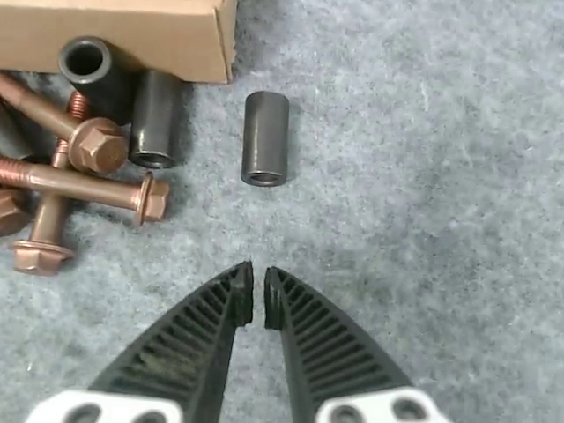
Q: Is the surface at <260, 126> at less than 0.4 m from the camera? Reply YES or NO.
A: YES.
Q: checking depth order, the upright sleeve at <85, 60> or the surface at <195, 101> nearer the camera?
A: The upright sleeve at <85, 60>.
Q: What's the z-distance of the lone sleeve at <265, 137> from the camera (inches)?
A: 6.2 in.
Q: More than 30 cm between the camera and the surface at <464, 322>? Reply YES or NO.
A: NO.
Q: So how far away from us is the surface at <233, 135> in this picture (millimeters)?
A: 173 mm.
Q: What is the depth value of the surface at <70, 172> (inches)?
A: 5.8 in.
